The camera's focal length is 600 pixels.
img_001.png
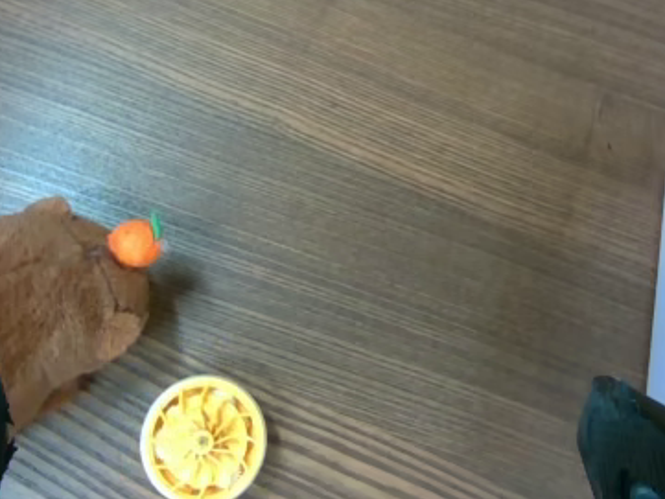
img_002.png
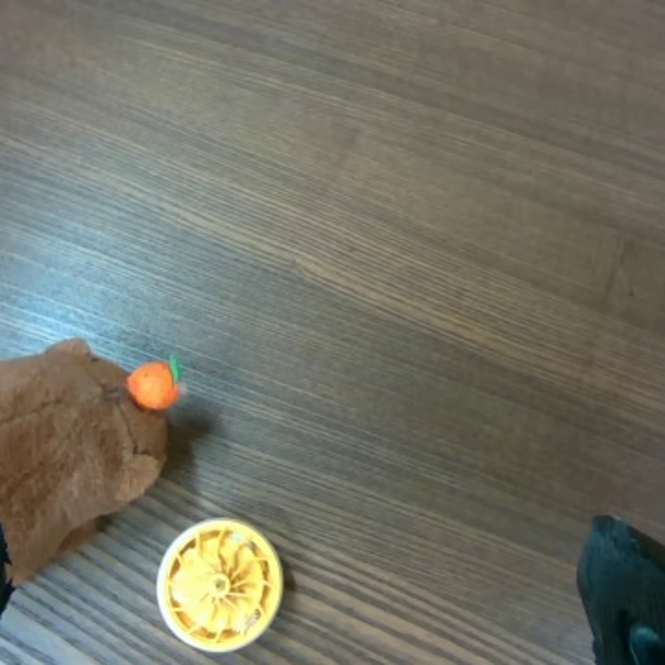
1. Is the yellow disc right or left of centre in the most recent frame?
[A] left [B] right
A
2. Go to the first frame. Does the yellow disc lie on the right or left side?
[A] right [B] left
B
